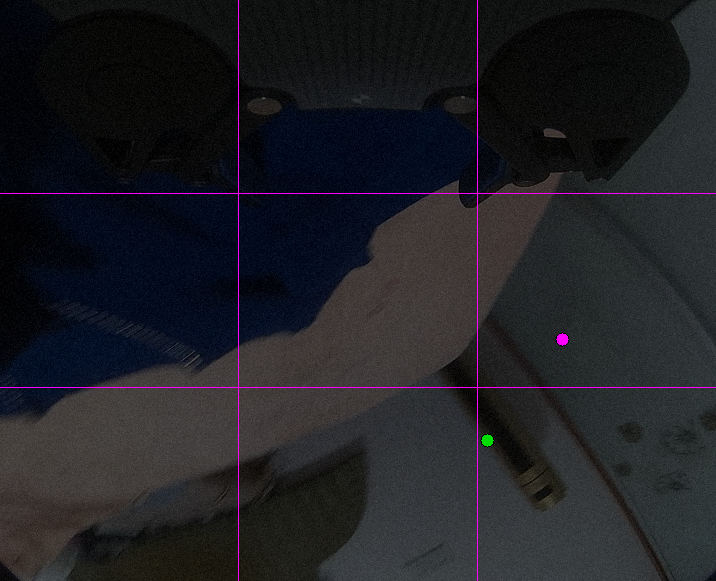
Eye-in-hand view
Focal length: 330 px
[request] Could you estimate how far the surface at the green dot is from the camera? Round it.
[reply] Approximately 97cm.
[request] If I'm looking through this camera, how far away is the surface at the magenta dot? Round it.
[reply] Approximately 99cm.
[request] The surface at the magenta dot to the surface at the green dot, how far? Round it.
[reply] Approximately 43cm.
